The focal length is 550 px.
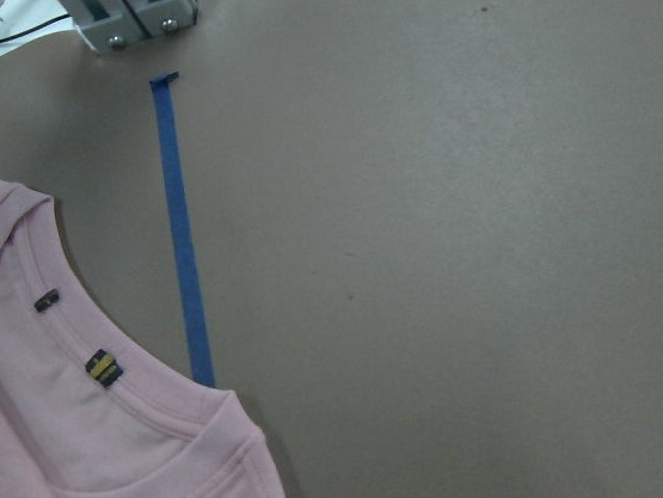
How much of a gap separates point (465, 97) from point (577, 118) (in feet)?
0.182

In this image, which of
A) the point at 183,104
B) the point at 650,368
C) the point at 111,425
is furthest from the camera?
the point at 183,104

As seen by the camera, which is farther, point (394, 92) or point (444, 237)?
point (394, 92)

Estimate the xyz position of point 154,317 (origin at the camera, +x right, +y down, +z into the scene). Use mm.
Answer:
(-84, 33, 266)

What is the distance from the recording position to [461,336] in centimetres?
23.8

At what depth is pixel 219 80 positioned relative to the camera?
31.3 cm

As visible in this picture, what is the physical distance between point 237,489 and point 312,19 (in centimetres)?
25.0

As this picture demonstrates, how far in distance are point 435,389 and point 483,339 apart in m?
0.030

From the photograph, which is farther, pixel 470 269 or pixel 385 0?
pixel 385 0

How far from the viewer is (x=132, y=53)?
1.086ft

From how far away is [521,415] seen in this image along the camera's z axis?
22.2 centimetres

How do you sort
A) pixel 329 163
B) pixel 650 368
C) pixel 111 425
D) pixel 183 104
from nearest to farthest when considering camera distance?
pixel 650 368 < pixel 111 425 < pixel 329 163 < pixel 183 104

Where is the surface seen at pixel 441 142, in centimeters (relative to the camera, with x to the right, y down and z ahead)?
(5.5, -5.3, 27.5)

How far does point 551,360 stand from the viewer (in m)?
0.228

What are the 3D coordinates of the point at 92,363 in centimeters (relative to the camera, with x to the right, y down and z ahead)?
(-11.2, 5.4, 26.1)

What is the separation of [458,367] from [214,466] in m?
0.111

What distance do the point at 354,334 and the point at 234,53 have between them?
18.1cm

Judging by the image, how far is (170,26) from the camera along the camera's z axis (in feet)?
1.048

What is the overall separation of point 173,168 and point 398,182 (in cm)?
12.0

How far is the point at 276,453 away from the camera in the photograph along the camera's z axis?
0.233m

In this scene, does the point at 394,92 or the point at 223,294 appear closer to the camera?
the point at 223,294

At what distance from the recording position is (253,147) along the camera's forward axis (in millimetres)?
293

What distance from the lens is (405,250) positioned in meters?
0.257
